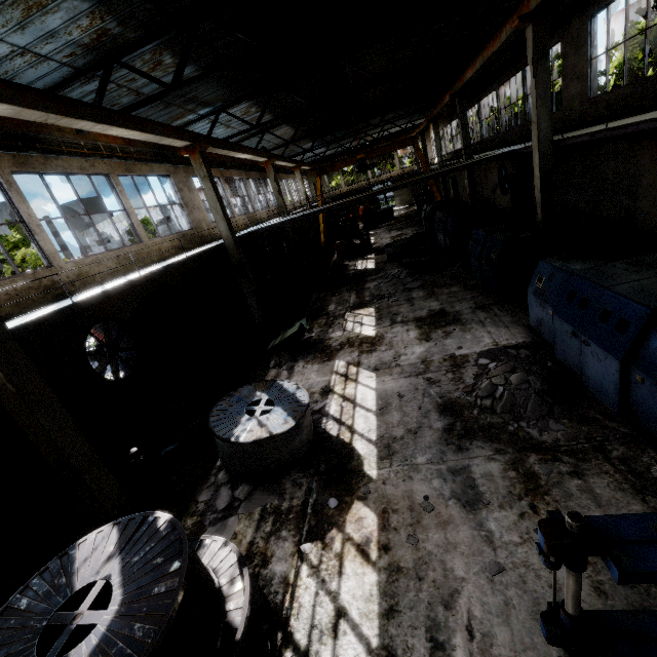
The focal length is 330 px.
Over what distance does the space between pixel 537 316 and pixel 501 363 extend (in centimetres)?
199

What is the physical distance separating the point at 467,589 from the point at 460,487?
4.64 feet

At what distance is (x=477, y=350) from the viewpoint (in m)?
8.32

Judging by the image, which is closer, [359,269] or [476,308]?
[476,308]

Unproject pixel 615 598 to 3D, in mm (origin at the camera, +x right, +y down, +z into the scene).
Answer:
(2979, 2808, 3410)

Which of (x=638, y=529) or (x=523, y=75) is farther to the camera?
(x=523, y=75)

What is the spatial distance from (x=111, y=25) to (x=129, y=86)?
10.9ft

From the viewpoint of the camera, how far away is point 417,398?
7.28m

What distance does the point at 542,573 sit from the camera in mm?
3783

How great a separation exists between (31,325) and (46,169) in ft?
21.4

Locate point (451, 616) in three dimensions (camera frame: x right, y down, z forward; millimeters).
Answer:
(1370, 3215, 3668)

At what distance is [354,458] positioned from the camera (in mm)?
6219

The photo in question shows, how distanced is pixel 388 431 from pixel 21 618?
5.45m

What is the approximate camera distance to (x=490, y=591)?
148 inches

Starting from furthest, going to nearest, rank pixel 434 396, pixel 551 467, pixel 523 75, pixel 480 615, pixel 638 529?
pixel 523 75, pixel 434 396, pixel 551 467, pixel 480 615, pixel 638 529

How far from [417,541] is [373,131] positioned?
43.0 metres

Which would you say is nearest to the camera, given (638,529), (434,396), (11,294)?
(638,529)

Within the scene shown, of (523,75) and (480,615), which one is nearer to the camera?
(480,615)

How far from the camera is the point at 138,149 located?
1397cm

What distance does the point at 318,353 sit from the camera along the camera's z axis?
1087cm

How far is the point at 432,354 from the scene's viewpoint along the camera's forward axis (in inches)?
345

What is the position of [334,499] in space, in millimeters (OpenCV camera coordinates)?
(94, 2856, 5488)

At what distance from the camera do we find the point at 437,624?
3637 millimetres
